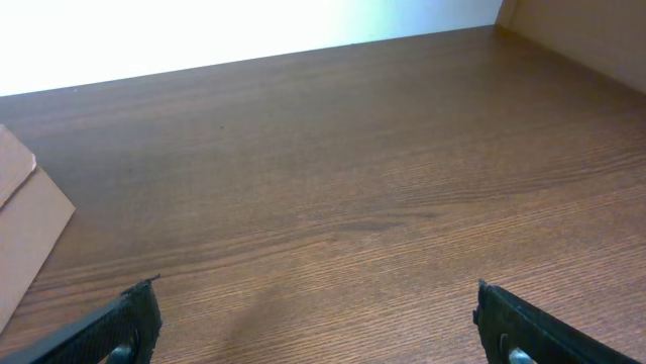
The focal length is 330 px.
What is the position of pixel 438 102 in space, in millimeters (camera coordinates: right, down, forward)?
(162, -106, 446)

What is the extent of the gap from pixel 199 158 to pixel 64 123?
229mm

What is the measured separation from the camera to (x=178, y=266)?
27.0cm

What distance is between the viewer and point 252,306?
24.2cm

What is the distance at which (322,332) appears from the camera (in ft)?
0.742

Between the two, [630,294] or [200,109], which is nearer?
[630,294]

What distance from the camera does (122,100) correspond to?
0.486m

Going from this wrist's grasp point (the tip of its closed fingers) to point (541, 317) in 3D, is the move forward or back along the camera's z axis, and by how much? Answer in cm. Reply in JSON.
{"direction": "back", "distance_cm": 2.4}

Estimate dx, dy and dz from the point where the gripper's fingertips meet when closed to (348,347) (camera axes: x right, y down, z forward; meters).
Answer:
(0.019, 0.076, 0.123)

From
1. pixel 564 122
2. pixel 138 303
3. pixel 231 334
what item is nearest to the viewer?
pixel 138 303

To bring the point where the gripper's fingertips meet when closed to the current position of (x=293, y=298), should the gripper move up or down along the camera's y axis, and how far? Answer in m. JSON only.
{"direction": "down", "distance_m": 0.053}

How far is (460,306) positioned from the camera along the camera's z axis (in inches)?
9.27

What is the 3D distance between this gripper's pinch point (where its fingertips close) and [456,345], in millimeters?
169

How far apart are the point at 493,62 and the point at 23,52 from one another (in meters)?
0.729

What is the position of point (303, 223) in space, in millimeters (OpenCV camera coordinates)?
(-15, 39, 298)

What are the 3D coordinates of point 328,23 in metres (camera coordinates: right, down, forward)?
(0.015, -0.277, 0.576)

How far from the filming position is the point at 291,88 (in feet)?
1.613

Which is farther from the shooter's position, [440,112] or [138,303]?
[440,112]

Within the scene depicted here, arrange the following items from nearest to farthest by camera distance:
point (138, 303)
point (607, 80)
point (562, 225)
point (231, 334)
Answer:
point (138, 303)
point (231, 334)
point (562, 225)
point (607, 80)

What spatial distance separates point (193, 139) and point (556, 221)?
39.5 cm

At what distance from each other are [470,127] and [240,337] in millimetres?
343

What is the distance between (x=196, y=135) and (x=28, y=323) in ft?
0.794

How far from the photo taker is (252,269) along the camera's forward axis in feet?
0.870

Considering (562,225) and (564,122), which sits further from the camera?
(564,122)

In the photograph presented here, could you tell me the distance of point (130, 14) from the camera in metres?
0.489

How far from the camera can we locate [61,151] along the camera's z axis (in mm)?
398

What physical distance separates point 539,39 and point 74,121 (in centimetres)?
76.9
